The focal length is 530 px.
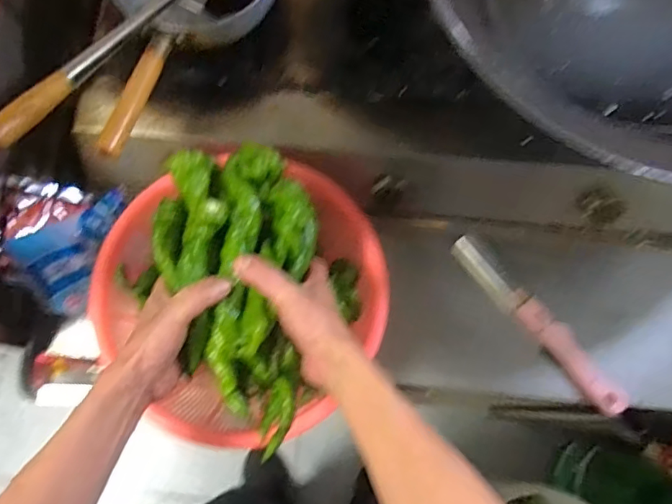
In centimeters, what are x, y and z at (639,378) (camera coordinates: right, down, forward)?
(37.8, 15.8, 69.2)

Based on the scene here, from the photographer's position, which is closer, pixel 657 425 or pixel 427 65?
pixel 427 65

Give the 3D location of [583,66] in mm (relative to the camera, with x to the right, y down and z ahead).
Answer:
(276, -208, 615)

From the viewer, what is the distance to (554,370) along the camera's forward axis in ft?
2.246

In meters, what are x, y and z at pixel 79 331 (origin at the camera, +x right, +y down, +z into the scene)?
(-0.359, 0.111, 0.727)

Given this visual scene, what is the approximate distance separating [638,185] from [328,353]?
1.592ft

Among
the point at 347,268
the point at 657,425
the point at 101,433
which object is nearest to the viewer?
the point at 101,433

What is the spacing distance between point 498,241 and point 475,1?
0.958 feet

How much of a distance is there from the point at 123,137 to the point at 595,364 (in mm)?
615

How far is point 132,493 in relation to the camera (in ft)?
4.286

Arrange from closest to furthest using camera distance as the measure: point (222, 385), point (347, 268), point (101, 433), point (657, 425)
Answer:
1. point (101, 433)
2. point (222, 385)
3. point (347, 268)
4. point (657, 425)

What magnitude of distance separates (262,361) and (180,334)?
7.9 centimetres

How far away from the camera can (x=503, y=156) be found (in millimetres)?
681

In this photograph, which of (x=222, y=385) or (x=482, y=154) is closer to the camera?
(x=222, y=385)

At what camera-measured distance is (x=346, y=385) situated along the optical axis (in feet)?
1.479

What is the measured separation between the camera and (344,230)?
2.051 ft

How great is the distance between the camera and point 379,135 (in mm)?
691

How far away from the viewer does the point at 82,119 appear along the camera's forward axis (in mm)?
649

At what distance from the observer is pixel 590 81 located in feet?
1.983

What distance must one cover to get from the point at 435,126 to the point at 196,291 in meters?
0.386

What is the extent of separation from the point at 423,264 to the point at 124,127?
410 millimetres

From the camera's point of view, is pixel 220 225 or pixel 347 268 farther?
pixel 347 268

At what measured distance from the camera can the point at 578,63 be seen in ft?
2.033
